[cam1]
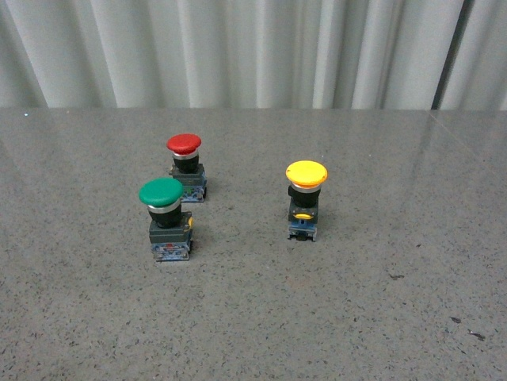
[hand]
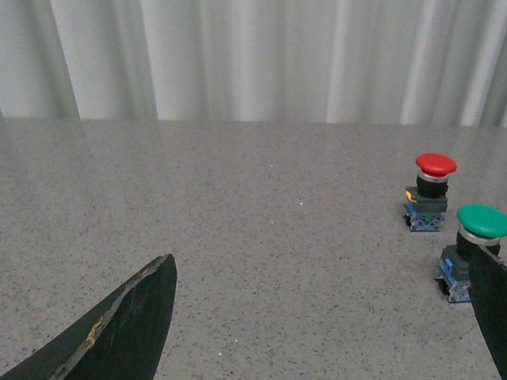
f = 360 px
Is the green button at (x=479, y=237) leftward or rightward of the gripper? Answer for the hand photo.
right
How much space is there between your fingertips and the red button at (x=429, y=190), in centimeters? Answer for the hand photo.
28.5
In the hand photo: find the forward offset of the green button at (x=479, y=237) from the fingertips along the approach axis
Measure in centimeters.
12.9
